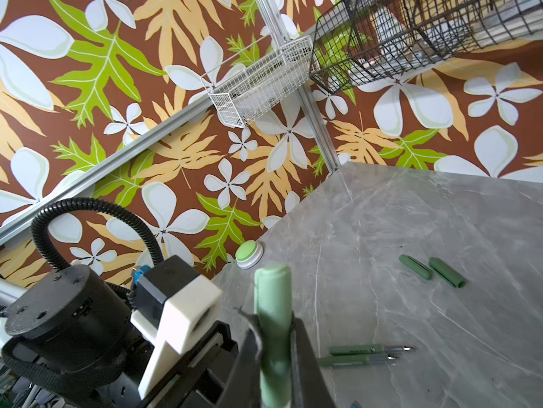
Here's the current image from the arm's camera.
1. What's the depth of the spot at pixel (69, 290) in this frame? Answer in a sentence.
The spot at pixel (69, 290) lies at roughly 0.171 meters from the camera.
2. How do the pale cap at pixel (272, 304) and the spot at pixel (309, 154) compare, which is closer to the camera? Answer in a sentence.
For the pale cap at pixel (272, 304) versus the spot at pixel (309, 154), closer to the camera is the pale cap at pixel (272, 304).
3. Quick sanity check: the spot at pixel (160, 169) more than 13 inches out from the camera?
Yes
